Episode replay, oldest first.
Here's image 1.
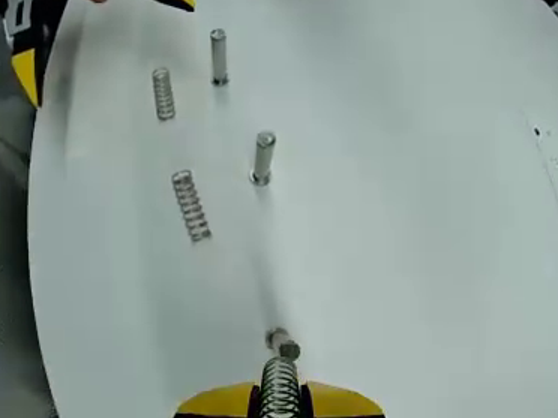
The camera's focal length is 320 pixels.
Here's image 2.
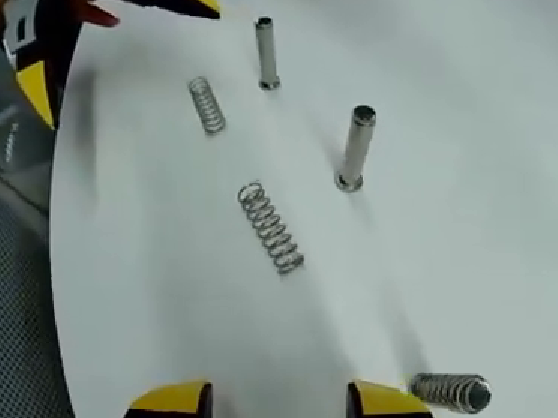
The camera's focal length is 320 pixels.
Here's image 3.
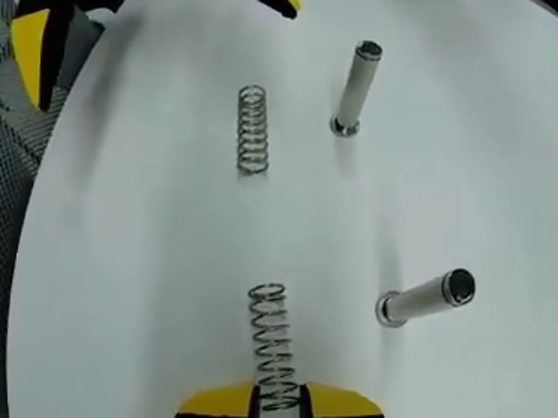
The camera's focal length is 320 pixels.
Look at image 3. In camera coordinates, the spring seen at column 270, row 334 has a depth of 12.7 cm.
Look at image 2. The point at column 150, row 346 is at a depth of 14.8 cm.
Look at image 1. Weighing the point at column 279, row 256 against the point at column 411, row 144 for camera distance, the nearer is the point at column 279, row 256.
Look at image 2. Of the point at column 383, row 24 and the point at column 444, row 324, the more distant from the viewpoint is the point at column 383, row 24.
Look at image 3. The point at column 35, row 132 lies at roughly 19.1 cm from the camera.
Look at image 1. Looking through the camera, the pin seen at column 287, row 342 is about 19.9 cm away.
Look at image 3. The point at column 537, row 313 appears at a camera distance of 13.3 cm.
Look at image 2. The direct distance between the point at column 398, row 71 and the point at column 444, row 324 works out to 20.5 cm.
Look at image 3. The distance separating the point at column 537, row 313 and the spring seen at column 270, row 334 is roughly 15.7 cm.
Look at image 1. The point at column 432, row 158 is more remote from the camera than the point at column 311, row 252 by 4.3 cm.
